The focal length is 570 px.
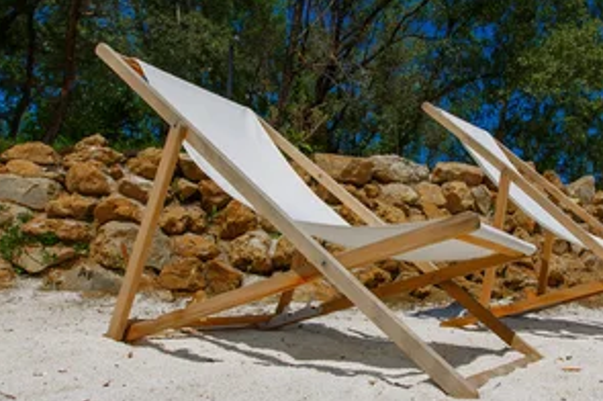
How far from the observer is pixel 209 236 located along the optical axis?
421cm

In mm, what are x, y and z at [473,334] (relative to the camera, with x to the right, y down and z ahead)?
(975, 758, 3076)

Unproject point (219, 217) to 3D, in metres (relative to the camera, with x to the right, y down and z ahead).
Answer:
(-0.56, 0.13, 4.28)

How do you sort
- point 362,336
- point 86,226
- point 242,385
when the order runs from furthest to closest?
point 86,226 > point 362,336 > point 242,385

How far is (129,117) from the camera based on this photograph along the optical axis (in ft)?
28.0

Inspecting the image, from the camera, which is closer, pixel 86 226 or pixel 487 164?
pixel 487 164

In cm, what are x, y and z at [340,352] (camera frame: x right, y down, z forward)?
(19, 69, 257)

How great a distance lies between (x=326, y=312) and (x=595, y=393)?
1.36m

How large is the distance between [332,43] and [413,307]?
5378mm

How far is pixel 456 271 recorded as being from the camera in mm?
2551

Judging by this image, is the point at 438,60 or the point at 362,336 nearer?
the point at 362,336

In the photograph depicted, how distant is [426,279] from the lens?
2600 mm

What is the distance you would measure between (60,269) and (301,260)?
2058 millimetres

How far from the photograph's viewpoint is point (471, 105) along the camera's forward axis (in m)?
9.26

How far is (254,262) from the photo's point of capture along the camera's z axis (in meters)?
4.01

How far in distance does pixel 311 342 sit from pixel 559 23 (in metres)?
8.46

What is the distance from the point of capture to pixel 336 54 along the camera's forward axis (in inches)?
331

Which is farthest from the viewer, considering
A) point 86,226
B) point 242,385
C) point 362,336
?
point 86,226

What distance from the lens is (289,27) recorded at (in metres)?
8.71

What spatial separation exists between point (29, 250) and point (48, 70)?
4836 millimetres

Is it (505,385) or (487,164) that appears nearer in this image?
(505,385)

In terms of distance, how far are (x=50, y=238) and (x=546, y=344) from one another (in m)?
3.13

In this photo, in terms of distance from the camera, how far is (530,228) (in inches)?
180
